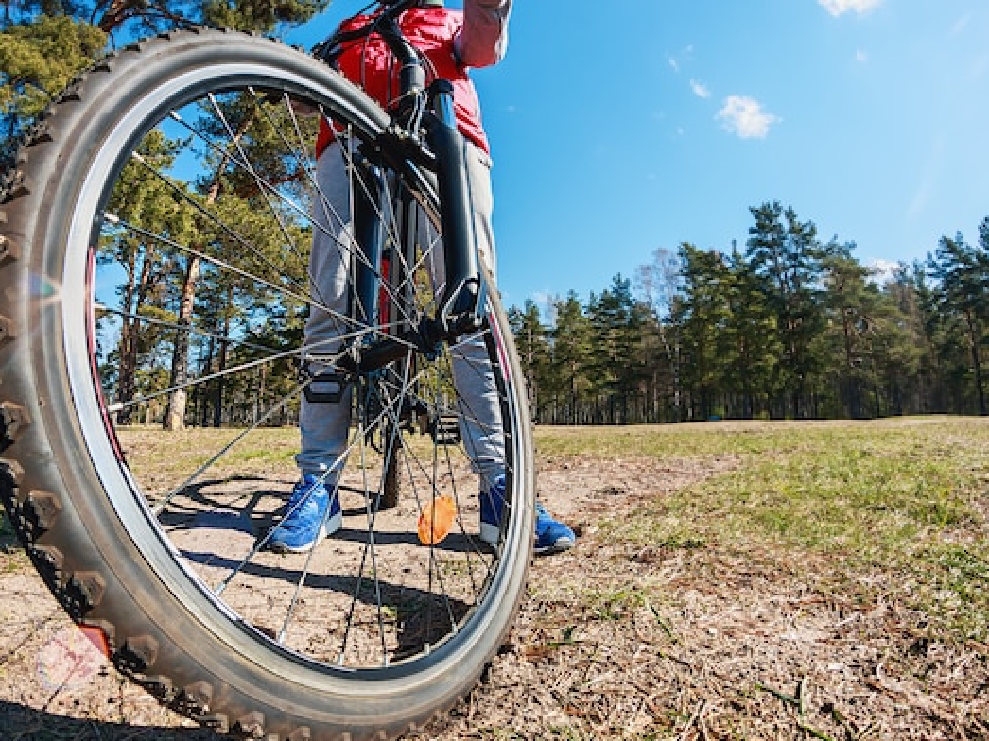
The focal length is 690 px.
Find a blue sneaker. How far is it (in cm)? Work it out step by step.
Pixel: (545, 524)
Endpoints: (479, 507), (573, 543)
Size in the image = sqrt((573 - 479)^2 + (543 - 507)^2) = 101 px
Actual size: about 17.3 cm
Distance from the camera = focal length * actual size / size in the image = 690 * 17.3 / 101 = 118.2 cm
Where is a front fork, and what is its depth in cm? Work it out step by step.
Pixel: (456, 246)
Endpoints: (403, 356), (441, 80)
Size in the image = sqrt((441 - 403)^2 + (356 - 80)^2) = 279 px
Actual size: about 40.6 cm
Distance from the camera = focal length * actual size / size in the image = 690 * 40.6 / 279 = 100.4 cm
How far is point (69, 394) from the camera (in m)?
0.523
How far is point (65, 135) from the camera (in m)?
0.567
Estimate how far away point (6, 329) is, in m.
0.505
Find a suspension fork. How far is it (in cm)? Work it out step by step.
Pixel: (454, 218)
Endpoints: (441, 80), (464, 333)
Size in the image = sqrt((464 - 441)^2 + (333 - 80)^2) = 254 px
Actual size: about 36.8 cm
Distance from the camera = focal length * actual size / size in the image = 690 * 36.8 / 254 = 100.0 cm
